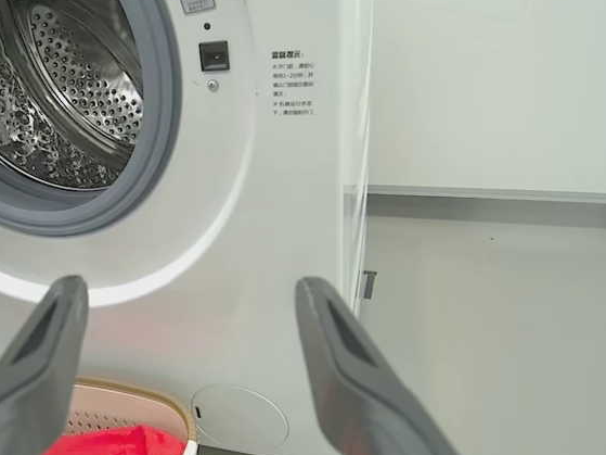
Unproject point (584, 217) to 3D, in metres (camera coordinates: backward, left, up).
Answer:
(-1.153, -0.514, 0.014)

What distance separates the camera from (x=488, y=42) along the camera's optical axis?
0.938m

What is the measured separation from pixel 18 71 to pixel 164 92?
1.566ft

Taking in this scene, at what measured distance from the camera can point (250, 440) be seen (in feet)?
1.896

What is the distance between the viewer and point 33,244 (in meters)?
0.507

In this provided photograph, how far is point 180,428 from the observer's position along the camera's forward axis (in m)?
0.498

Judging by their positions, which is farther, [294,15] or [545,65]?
[545,65]

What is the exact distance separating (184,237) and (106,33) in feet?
1.299

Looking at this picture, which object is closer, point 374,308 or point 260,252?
point 260,252

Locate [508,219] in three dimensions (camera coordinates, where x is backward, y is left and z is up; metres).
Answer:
(-1.153, -0.382, 0.011)

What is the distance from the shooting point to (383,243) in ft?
3.529

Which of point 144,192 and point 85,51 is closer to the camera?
point 144,192

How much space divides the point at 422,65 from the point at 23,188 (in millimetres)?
687

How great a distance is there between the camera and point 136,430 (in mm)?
515

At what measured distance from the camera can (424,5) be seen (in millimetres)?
921

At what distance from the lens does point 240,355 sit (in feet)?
1.681

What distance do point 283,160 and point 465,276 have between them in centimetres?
64.7
